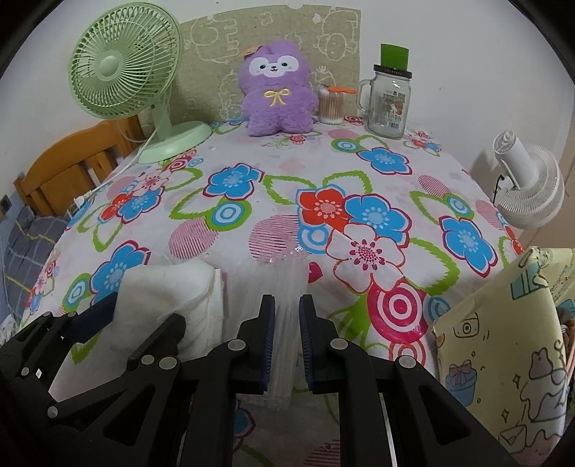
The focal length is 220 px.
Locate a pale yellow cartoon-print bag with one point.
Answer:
[510, 341]

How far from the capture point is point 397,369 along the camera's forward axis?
6.2 cm

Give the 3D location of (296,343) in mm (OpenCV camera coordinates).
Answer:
(7, 63, 134)

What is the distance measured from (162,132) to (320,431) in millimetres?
505

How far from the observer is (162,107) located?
0.325m

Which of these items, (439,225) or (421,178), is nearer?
(439,225)

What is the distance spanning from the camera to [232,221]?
0.217m

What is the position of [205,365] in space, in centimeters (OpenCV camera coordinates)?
(-2.8, 4.1, 6.4)

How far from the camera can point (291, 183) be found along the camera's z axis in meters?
0.255

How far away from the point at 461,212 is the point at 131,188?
0.483 metres

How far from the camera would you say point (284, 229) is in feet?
0.675

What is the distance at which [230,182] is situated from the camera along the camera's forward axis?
10.47 inches

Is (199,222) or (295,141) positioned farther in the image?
(295,141)

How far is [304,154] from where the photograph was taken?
1.002 ft

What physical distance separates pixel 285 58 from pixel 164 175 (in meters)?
0.310

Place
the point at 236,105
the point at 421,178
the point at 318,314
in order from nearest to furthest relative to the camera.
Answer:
the point at 318,314, the point at 421,178, the point at 236,105

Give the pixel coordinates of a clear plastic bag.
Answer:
(288,287)

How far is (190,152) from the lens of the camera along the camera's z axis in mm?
348

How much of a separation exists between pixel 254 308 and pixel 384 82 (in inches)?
16.13
